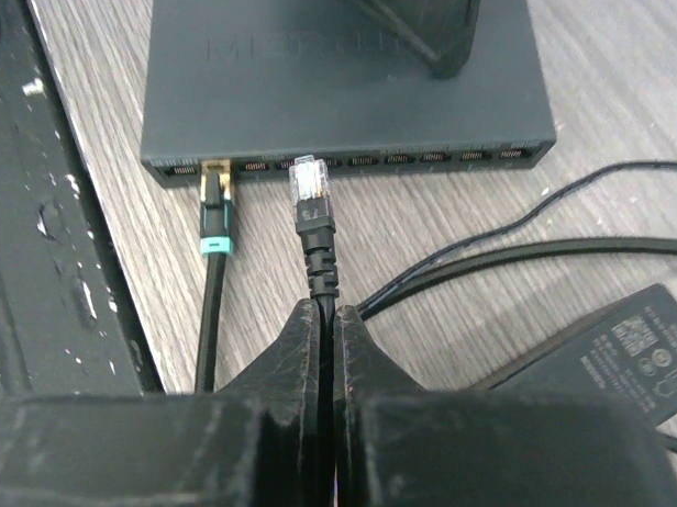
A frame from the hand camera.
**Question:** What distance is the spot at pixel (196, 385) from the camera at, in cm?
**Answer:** 17.2 cm

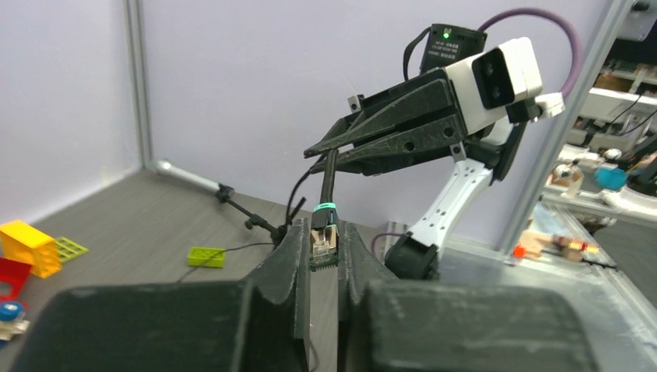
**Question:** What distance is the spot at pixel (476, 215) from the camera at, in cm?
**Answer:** 82.7 cm

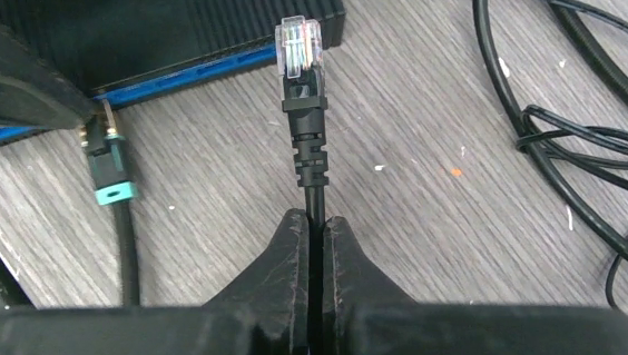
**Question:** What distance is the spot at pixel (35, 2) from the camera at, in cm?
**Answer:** 15.6 cm

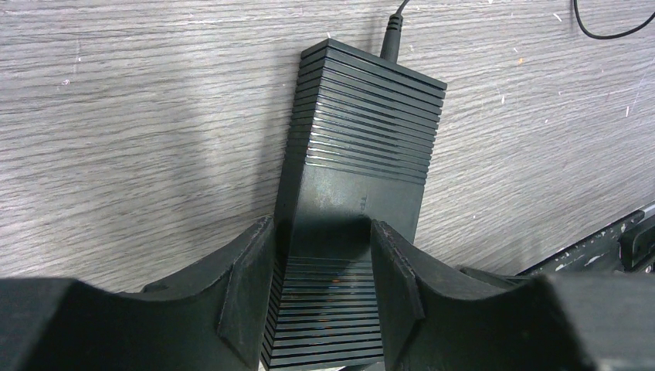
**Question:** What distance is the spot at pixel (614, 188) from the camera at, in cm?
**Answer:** 29.0 cm

